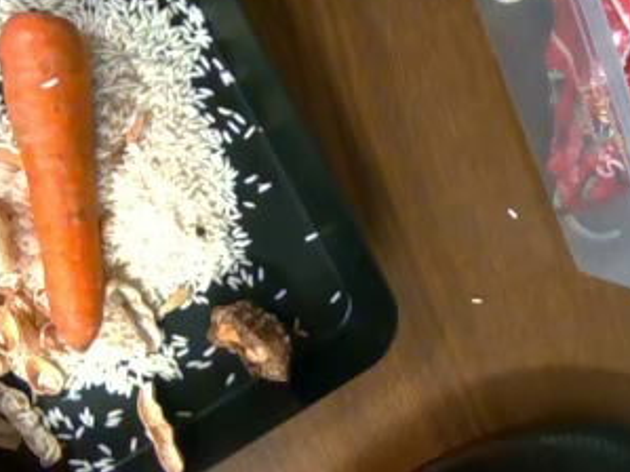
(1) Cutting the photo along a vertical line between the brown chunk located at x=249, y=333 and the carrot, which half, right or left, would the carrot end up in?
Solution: Left
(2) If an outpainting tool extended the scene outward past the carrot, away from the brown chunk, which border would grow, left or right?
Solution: Left
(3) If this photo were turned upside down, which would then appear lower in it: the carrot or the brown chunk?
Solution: The carrot
